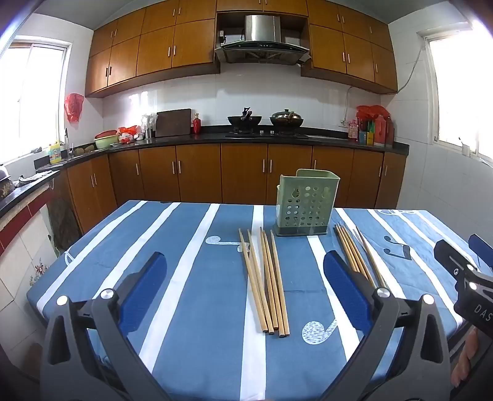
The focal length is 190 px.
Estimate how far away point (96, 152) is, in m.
1.307
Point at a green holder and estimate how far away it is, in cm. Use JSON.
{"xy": [305, 204], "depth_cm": 39.7}
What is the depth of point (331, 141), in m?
1.533
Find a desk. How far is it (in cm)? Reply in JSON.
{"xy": [191, 308], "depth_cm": 23.9}
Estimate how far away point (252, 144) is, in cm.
146.3
